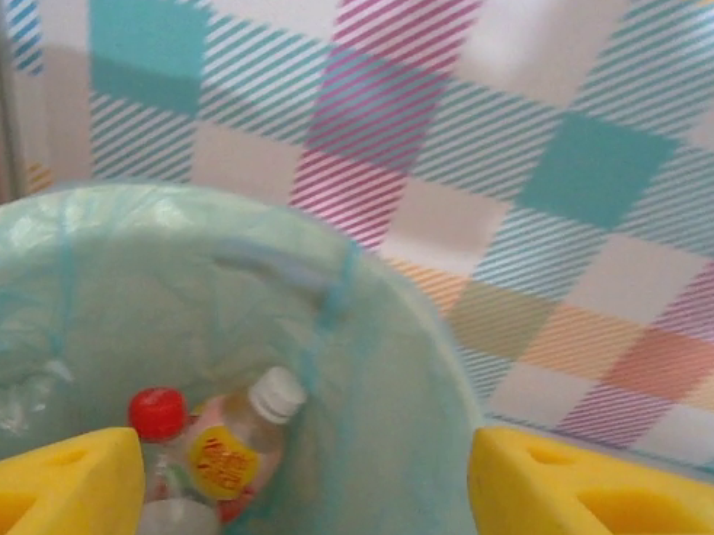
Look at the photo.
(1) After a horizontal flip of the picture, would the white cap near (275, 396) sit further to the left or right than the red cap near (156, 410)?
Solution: Left.
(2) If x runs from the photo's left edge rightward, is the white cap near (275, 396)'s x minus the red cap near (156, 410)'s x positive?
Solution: Yes.
